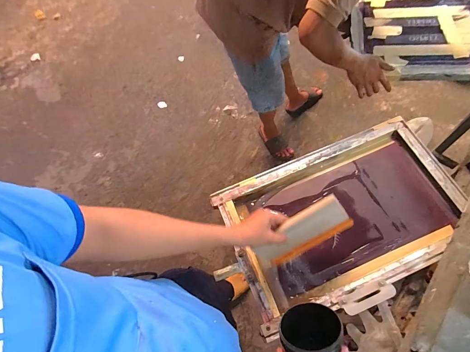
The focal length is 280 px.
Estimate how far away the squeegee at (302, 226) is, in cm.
63.9
